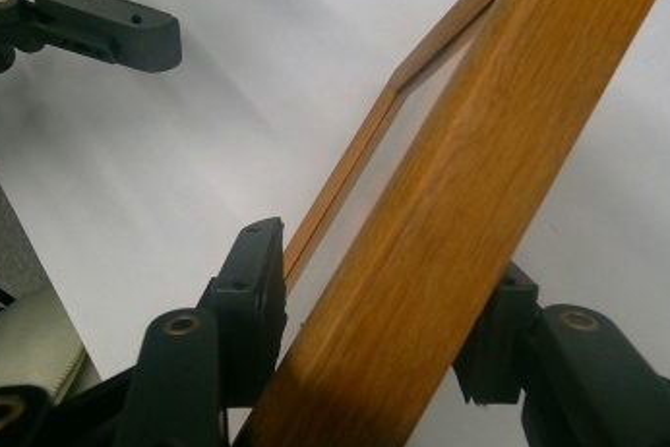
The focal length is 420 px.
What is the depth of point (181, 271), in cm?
19.9
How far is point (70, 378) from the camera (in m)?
0.26
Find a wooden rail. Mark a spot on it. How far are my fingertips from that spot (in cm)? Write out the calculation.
Where the fingertips would meet: at (354, 244), depth: about 11.2 cm
Wooden rail: at (454, 211), depth: about 6.5 cm
Forward = object depth - fingertip depth = 6.5 - 11.2 = -4.7 cm
Right of the fingertips: about 1.2 cm
Down from the fingertips: about -0.8 cm
Distance = sqrt(forward^2 + right^2 + down^2) = sqrt((-4.7)^2 + 1.2^2 + (-0.8)^2) = 4.9 cm
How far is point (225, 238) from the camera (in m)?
0.20
